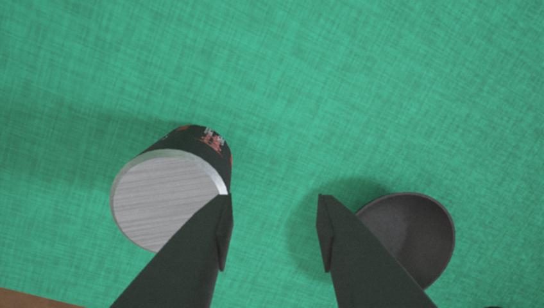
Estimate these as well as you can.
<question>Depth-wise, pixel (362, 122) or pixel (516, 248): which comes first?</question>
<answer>pixel (362, 122)</answer>
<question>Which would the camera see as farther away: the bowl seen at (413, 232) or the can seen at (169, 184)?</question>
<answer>the bowl</answer>
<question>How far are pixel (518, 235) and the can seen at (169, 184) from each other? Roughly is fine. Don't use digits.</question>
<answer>forty-three centimetres</answer>
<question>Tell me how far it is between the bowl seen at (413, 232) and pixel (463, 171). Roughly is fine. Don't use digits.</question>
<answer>nine centimetres</answer>
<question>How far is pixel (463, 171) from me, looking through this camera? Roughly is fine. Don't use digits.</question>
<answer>thirty-two centimetres</answer>
